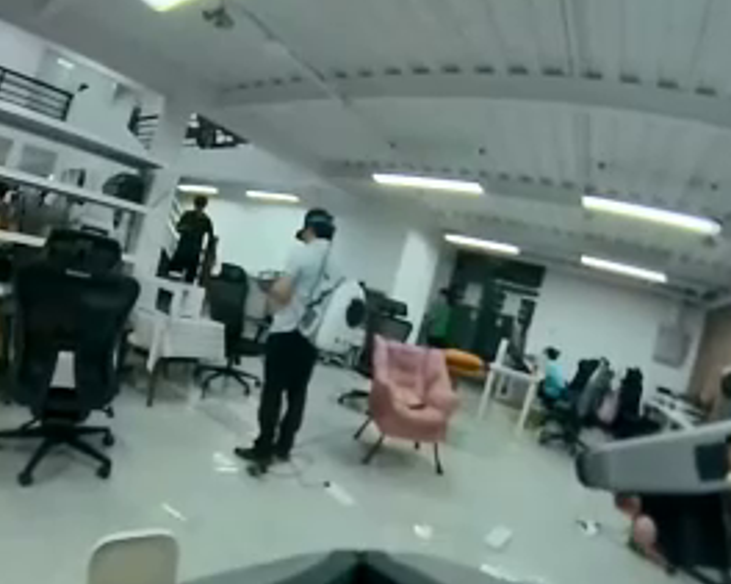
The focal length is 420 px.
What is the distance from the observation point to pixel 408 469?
2898 millimetres

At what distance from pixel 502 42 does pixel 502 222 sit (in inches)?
130.60

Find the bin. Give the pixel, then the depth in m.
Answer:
[125,566], 0.606 m

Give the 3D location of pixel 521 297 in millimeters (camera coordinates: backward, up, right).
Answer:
(-5491, -45, 2111)

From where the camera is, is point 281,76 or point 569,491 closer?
point 569,491

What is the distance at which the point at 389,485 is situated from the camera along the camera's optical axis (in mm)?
2520

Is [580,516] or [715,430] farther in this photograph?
[580,516]

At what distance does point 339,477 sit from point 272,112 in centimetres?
392.5

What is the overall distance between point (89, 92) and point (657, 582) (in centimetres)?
1128.3

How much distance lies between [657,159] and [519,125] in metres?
1.23

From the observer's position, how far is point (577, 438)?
486.9cm

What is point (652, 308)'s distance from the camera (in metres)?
5.18

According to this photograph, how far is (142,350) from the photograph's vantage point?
281.5 centimetres

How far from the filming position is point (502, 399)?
5.92m

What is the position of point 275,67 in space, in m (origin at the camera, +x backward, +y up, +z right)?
(-3.518, 2.013, -0.777)

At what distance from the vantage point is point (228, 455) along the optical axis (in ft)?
7.69

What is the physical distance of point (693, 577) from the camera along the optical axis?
1929 mm

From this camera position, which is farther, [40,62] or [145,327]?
[40,62]
